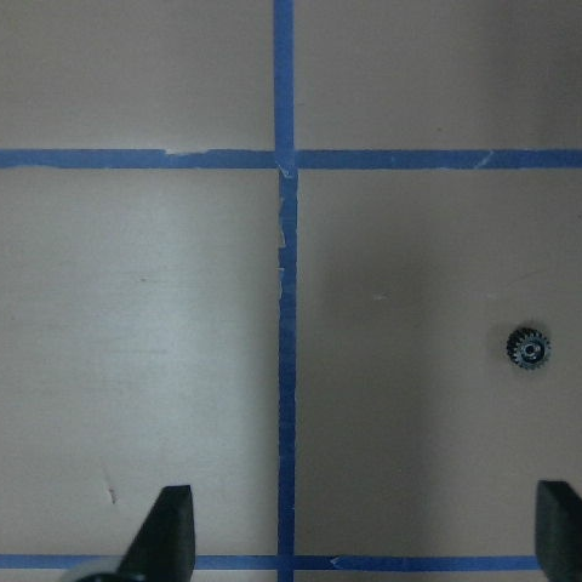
hand-frame displacement to the small black toothed bearing gear near (528, 346) - 10.3 centimeters right / 1.1 centimeters up / 15.3 centimeters forward
